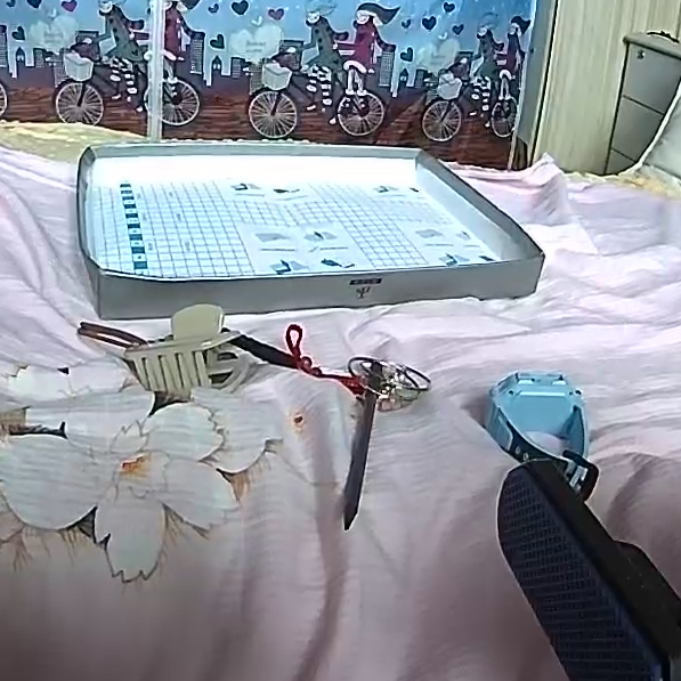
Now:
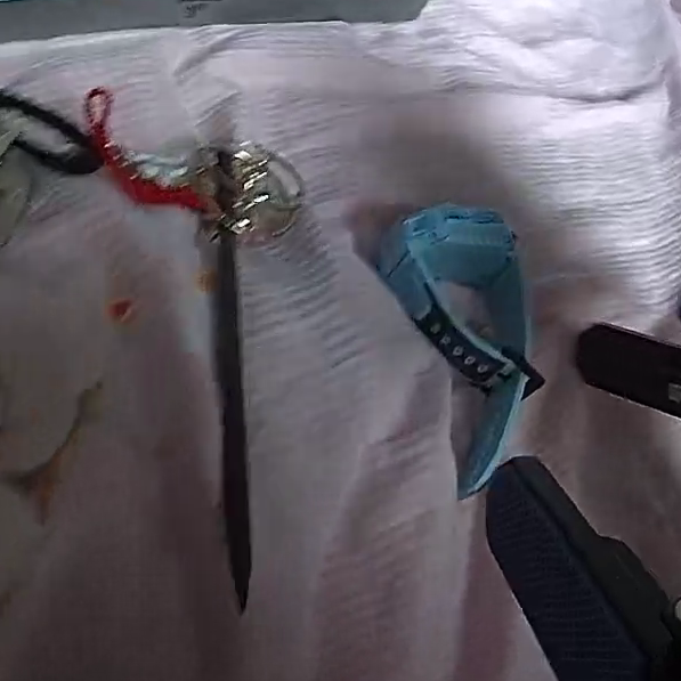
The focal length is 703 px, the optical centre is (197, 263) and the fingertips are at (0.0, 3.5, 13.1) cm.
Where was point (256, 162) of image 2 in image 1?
[398, 370]
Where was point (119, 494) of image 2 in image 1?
[287, 496]
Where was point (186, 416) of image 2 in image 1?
[333, 470]
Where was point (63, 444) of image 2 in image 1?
[255, 462]
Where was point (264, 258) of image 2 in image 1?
[395, 411]
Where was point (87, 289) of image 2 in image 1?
[279, 408]
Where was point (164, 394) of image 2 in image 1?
[321, 459]
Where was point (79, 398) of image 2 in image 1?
[266, 442]
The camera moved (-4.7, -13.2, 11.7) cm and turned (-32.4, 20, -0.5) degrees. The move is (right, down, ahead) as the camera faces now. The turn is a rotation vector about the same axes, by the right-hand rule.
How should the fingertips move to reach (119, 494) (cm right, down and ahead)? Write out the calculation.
Match in image 1: (287, 496)
Lens distortion: small
Without the rotation = (287, 496) rotated by (32.4, -20, 0.5) degrees = (32, 83)
Parallax in y = 83 - 494 = -411 px
Pixels from centre = 83 - 263 = -180 px
Depth = (focal length · move down - pixels from centre · move ahead) / parallax = (703 · (-13.2) - (-180) · 11.7) / (-411) = (-9279.6 - (-2106)) / (-411) = -7173.6 / (-411) = 17.5 cm
Right of the camera ≈ -2.0 cm
Down from the camera ≈ 6.0 cm
From the fingertips = (right, down, depth) - fingertips = (-2.0, 6.0, 17.5) - (0.0, 3.5, 13.1) = (-2.0, 2.5, 4.4) cm
Between the fingers? no
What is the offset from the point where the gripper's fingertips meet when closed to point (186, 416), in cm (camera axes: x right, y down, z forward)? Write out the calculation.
Match in image 1: (333, 470)
Lens distortion: small
Without the rotation = (333, 470) rotated by (32.4, -20, 0.5) degrees = (78, 57)
Parallax in y = 57 - 416 = -359 px
Pixels from centre = 57 - 263 = -206 px
Depth = (focal length · move down - pixels from centre · move ahead) / parallax = (703 · (-13.2) - (-206) · 11.7) / (-359) = (-9279.6 - (-2410.2)) / (-359) = -6869.4 / (-359) = 19.1 cm
Right of the camera = (x - centre x) · depth / focal length = (186 - 197) · 19.1 / 703 = -0.3 cm
Down from the camera = (y - centre y) · depth / focal length = (416 - 263) · 19.1 / 703 = 4.2 cm
From the fingertips = (right, down, depth) - fingertips = (-0.3, 4.2, 19.1) - (0.0, 3.5, 13.1) = (-0.3, 0.7, 6.0) cm
Between the fingers? no
